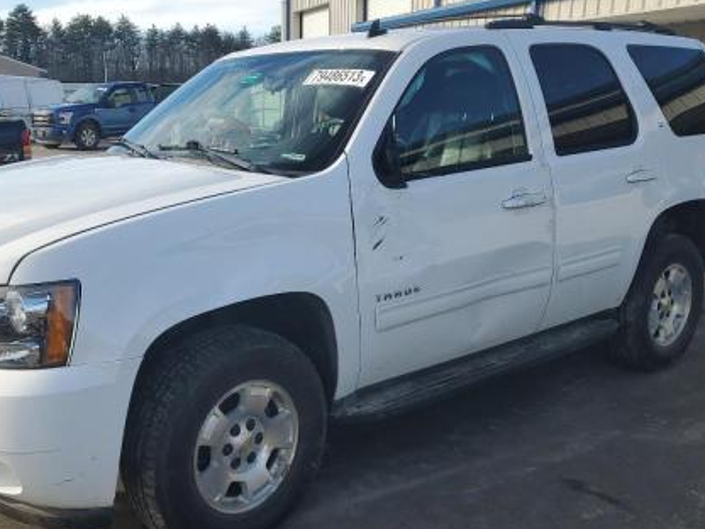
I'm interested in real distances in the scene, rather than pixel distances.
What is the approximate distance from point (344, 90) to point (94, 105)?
847 inches

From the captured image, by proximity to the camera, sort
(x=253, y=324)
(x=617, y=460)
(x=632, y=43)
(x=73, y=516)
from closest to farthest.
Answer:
(x=73, y=516) → (x=253, y=324) → (x=617, y=460) → (x=632, y=43)

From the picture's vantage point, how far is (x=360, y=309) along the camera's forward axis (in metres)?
3.35

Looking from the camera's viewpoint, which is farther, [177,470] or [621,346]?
[621,346]

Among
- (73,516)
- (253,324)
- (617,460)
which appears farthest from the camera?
(617,460)

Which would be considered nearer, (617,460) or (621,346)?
(617,460)

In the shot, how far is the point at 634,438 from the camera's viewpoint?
14.3 ft

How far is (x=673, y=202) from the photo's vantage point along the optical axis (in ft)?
16.5

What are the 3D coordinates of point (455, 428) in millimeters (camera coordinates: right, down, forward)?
(537, 863, 4411)

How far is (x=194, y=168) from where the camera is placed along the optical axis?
3.47m

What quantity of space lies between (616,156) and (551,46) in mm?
691

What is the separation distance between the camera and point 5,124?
29.2 feet

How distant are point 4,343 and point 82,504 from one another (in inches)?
23.4

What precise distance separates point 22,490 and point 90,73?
260 feet

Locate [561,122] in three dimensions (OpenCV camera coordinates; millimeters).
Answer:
(1047, -710, 4308)

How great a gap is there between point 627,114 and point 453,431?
2.01 m

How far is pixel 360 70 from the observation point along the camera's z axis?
3.69 m

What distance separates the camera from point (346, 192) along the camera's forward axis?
3298 millimetres

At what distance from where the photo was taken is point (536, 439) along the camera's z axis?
4.31 m

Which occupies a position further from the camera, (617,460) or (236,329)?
(617,460)

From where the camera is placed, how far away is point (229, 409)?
3.06m

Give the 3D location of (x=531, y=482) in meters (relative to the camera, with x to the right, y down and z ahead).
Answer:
(0.81, 0.99, 3.83)

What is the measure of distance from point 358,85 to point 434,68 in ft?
1.32
